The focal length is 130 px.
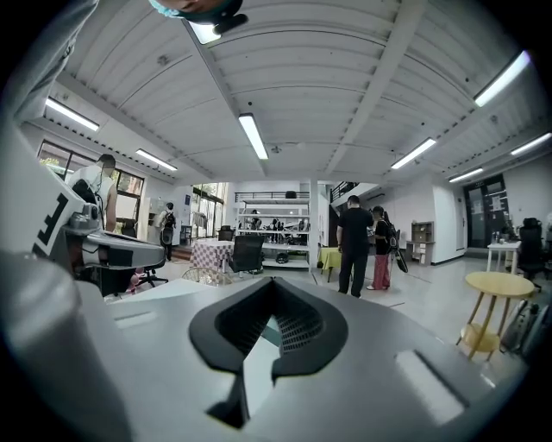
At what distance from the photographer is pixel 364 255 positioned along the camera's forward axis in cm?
171.0

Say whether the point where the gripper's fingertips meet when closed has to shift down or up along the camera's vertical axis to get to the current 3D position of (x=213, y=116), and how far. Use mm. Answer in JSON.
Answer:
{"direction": "up", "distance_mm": 1842}

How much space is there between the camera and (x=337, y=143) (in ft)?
8.318

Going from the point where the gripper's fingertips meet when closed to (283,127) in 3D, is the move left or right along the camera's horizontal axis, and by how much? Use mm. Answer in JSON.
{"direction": "right", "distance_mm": 194}

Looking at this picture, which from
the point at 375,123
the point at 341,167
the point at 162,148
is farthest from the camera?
the point at 341,167

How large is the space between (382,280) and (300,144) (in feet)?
9.928

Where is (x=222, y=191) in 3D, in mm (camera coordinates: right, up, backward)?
(-2361, 1218, -5854)

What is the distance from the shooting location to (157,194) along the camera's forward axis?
4160 millimetres

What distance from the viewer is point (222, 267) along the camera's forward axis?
312.3cm

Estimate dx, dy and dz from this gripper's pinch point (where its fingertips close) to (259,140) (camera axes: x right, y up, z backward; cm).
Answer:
(-24.1, 138.8, -197.5)

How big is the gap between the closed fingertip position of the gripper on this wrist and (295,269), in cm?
369.1

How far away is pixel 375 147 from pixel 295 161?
6.951 ft

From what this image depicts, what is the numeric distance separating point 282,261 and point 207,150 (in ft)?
11.709

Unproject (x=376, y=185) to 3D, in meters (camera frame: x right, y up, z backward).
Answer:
(4.072, 1.271, -4.344)

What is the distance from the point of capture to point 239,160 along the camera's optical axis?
3547mm

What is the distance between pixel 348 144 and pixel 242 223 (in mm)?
3473

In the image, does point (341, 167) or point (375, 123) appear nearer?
point (375, 123)

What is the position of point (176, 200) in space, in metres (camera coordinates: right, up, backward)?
(-4.360, 0.744, -5.097)

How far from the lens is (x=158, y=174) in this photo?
4016 mm

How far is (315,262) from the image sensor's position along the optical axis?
3606mm

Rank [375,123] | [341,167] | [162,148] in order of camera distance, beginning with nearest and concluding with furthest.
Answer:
[375,123], [162,148], [341,167]

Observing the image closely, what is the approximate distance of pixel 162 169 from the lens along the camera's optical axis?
12.835ft

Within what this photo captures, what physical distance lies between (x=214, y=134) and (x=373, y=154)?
3.831 metres

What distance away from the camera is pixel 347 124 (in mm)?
1947

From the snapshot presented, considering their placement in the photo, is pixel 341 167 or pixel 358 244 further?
pixel 341 167

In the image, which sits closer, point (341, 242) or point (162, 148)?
point (341, 242)

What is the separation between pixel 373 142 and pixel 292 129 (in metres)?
1.848
